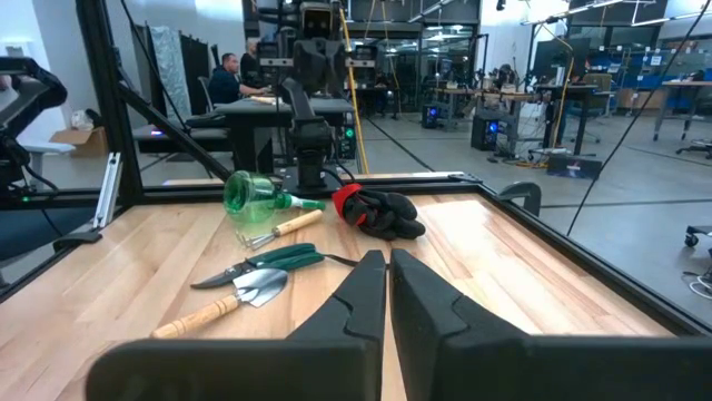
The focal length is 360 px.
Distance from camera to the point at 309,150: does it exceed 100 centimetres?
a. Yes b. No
b.
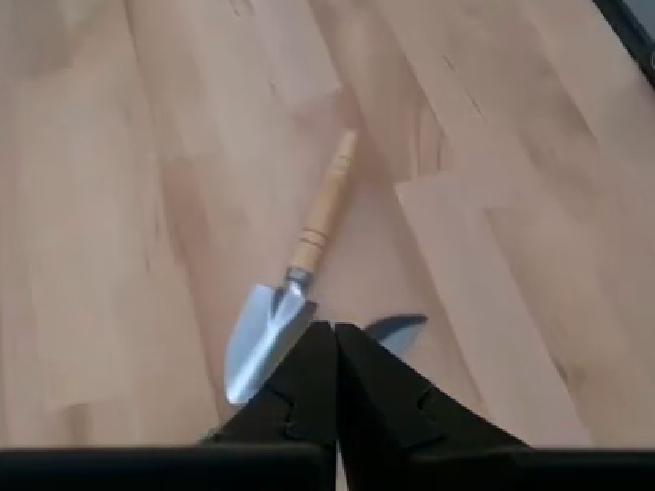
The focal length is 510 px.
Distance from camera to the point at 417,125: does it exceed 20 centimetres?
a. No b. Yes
b.
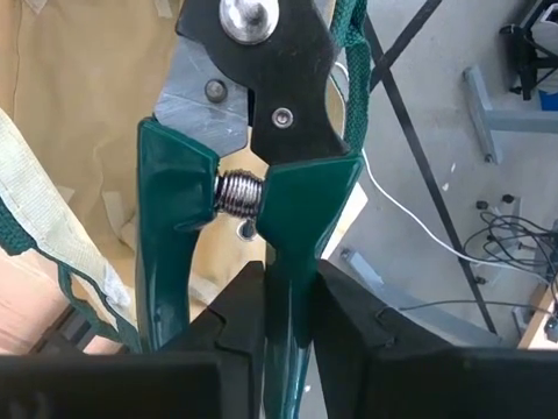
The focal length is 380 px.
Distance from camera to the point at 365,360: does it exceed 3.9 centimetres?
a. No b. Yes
b.
